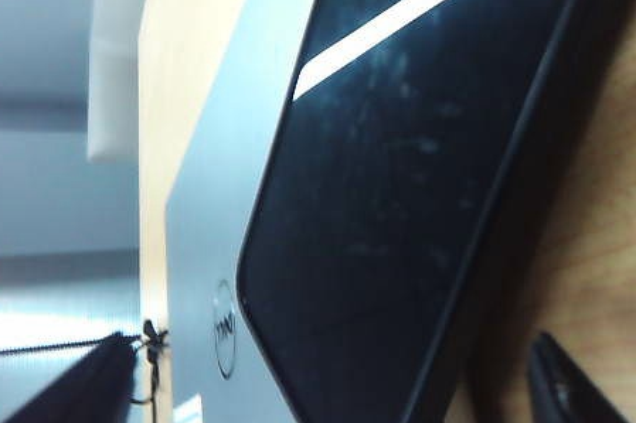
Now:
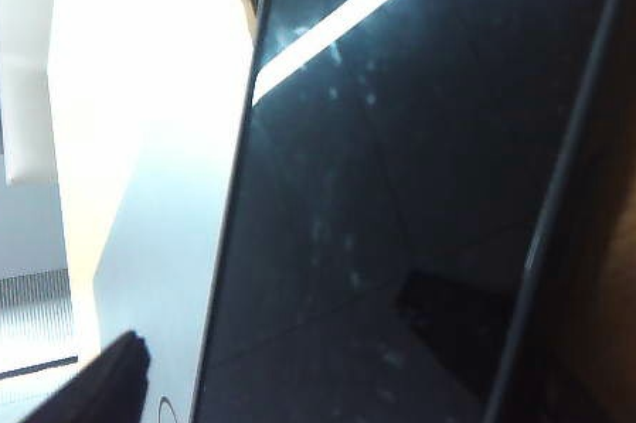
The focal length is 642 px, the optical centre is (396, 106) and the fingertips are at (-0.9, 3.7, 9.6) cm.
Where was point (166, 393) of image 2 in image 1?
[220, 275]
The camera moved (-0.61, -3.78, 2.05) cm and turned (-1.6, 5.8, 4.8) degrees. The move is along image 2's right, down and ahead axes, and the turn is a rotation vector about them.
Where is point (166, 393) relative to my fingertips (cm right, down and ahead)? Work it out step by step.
Match in image 1: (220, 275)
Lens distortion: small
Without the rotation = (220, 275) rotated by (1.6, -5.8, -4.8) degrees = (164, 278)
Disparity in y = 278 - 393 = -115 px
Pixels from centre = 278 - 106 = 172 px
Depth = (focal length · move down - pixels from centre · move ahead) / disparity = (642 · (-3.78) - 172 · 2.05) / (-115) = (-2426.76 - 352.6) / (-115) = -2779.36 / (-115) = 24.2 cm
Right of the camera = (x - centre x) · depth / focal length = (166 - 396) · 24.2 / 642 = -8.7 cm
Down from the camera = (y - centre y) · depth / focal length = (393 - 106) · 24.2 / 642 = 10.8 cm
From the fingertips = (right, down, depth) - fingertips = (-8.7, 10.8, 24.2) - (-0.9, 3.7, 9.6) = (-7.8, 7.1, 14.6) cm
If I closed now, would that point be between the fingertips? no
